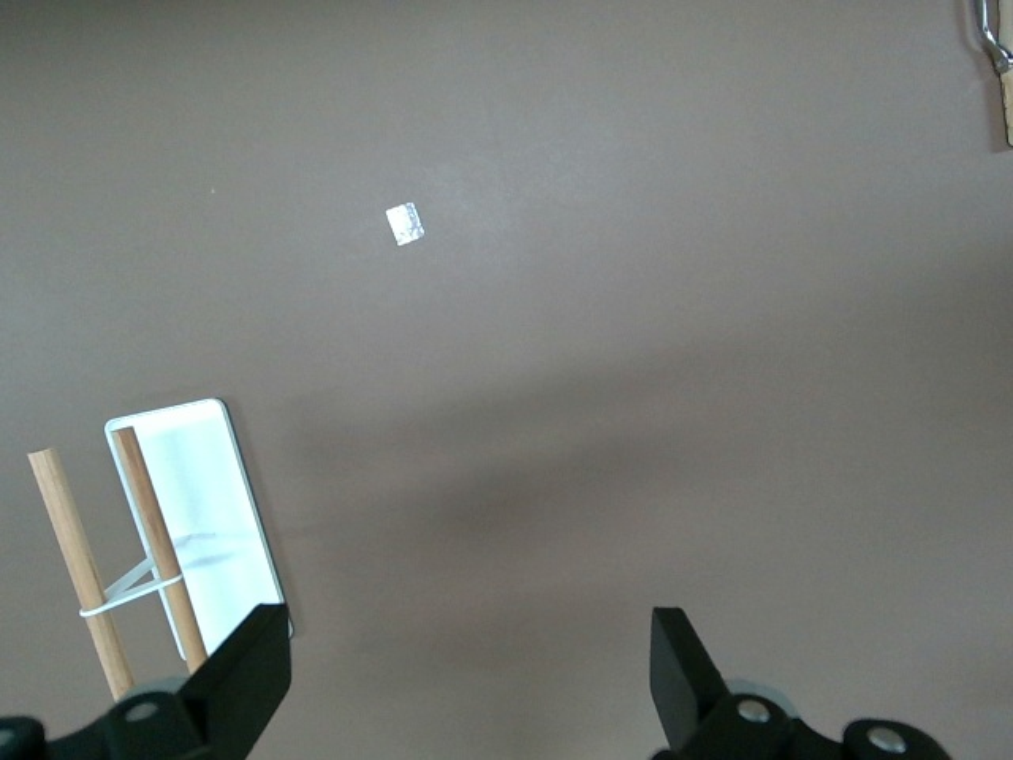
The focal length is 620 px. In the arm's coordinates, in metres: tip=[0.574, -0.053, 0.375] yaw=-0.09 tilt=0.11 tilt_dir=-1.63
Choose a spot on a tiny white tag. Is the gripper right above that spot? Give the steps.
Tiny white tag: at (405, 225)
Where the gripper would land: (497, 372)
Gap right in the image ≈ -0.074 m
Gap up in the image ≈ 0.126 m
Image right, in the arm's axes = (cos(yaw), sin(yaw)) = (cos(-0.09), sin(-0.09)) = (0.996, -0.090)
Image up, in the arm's axes = (-sin(yaw), cos(yaw)) = (0.090, 0.996)
Move = gap right · image right + gap up · image up = -0.074 · (0.996, -0.090) + 0.126 · (0.090, 0.996) = (-0.062, 0.132) m
New position = tip + move = (0.574, -0.053) + (-0.062, 0.132) = (0.512, 0.079) m
Length of the move = √((-0.062)² + 0.132²) = 0.146 m
Lined up (within 0.02 m)? 0.146 ≥ 0.02, so no
